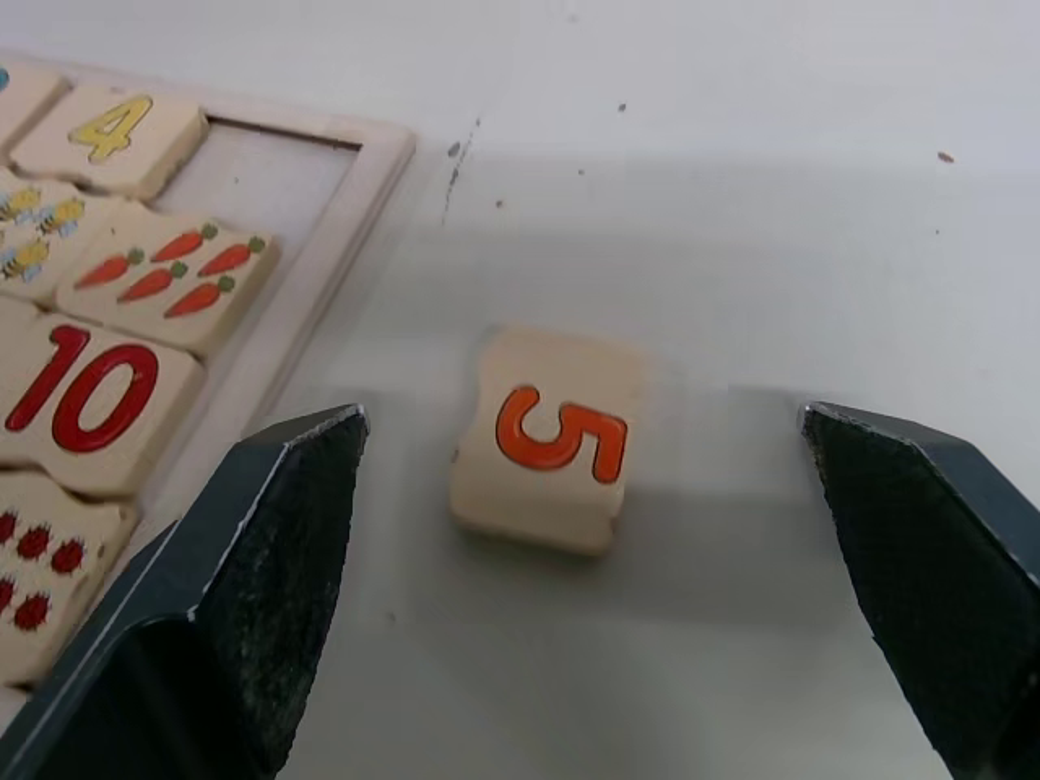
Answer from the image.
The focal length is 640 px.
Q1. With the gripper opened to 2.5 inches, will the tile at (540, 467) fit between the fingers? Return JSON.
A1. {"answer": true}

